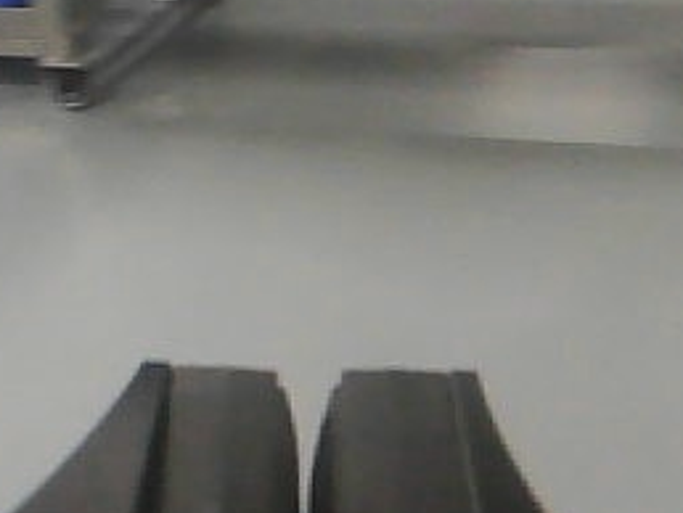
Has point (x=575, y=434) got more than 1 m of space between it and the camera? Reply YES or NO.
YES
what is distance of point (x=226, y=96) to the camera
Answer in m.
2.53 m
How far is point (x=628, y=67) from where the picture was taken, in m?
2.50 m
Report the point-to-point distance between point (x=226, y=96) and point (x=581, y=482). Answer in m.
1.27 m
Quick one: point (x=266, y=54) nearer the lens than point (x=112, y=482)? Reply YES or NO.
NO
